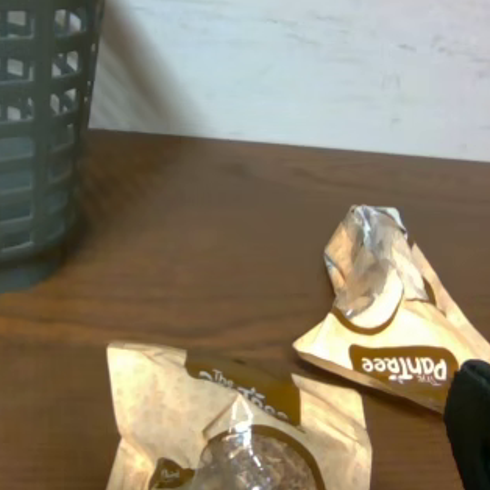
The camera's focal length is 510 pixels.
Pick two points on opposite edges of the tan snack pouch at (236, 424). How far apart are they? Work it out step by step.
Actual size ≈ 14.1 cm
Edge pixels: (117, 424), (364, 424)
Apparent size = 364 − 117 = 247 px
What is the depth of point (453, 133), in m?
0.630
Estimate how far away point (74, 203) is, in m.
0.356
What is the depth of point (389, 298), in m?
0.350
